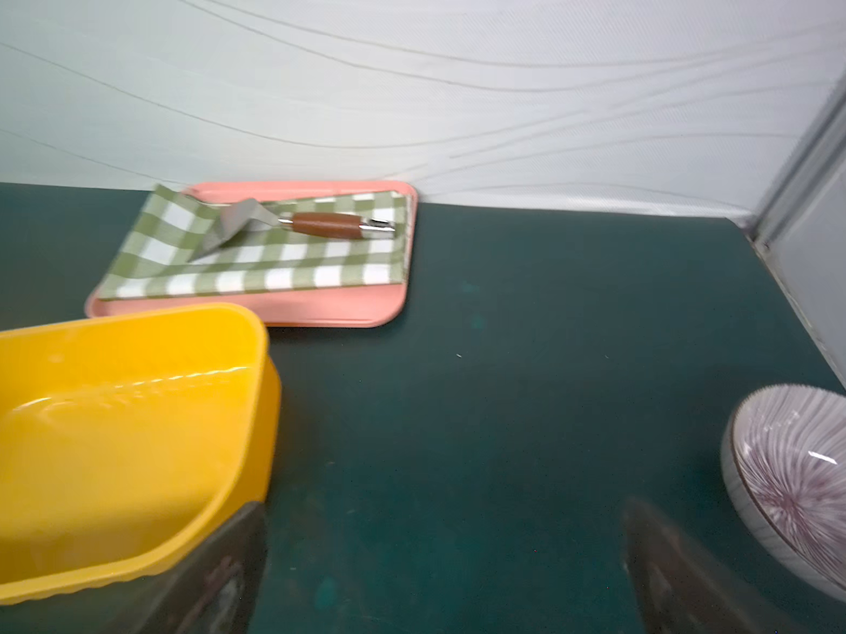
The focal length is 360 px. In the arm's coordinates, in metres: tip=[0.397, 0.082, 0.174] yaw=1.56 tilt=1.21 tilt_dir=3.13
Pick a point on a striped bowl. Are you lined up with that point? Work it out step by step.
Striped bowl: at (834, 500)
Spot straight below the gripper: (440, 612)
Error right in the picture ≈ 0.255 m
Error up in the picture ≈ 0.052 m
Picture right, in the arm's axes = (cos(yaw), sin(yaw)) = (cos(1.56), sin(1.56)) = (0.011, 1.000)
Picture up, in the arm's axes = (-sin(yaw), cos(yaw)) = (-1.000, 0.011)
Move = error right × picture right + error up × picture up = 0.255 × (0.011, 1.000) + 0.052 × (-1.000, 0.011) = (-0.049, 0.256) m
Target = tip + move = (0.397, 0.082) + (-0.049, 0.256) = (0.348, 0.338) m
Distance to move = √((-0.049)² + 0.256²) = 0.261 m
Lined up (within 0.02 m)? 0.261 ≥ 0.02, so no
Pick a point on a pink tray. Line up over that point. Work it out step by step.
Pink tray: at (324, 311)
Spot straight below the gripper: (440, 612)
Error right in the picture ≈ -0.113 m
Error up in the picture ≈ 0.221 m
Picture right, in the arm's axes = (cos(yaw), sin(yaw)) = (cos(1.56), sin(1.56)) = (0.011, 1.000)
Picture up, in the arm's axes = (-sin(yaw), cos(yaw)) = (-1.000, 0.011)
Move = error right × picture right + error up × picture up = -0.113 × (0.011, 1.000) + 0.221 × (-1.000, 0.011) = (-0.222, -0.111) m
Target = tip + move = (0.397, 0.082) + (-0.222, -0.111) = (0.175, -0.029) m
Distance to move = √((-0.222)² + (-0.111)²) = 0.248 m
Lined up to begin with (within 0.02 m)? 0.248 ≥ 0.02, so no
